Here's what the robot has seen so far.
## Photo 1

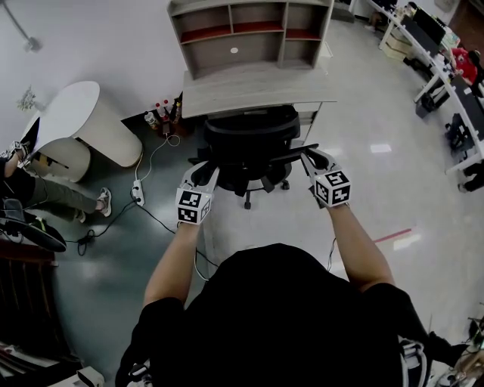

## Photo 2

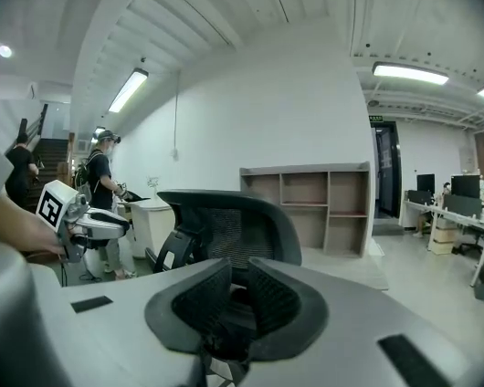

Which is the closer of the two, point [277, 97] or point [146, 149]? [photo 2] point [277, 97]
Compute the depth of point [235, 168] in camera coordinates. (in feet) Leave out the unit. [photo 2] 4.1
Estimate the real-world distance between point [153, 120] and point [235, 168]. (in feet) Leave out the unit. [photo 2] 6.5
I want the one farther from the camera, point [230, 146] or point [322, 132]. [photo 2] point [230, 146]
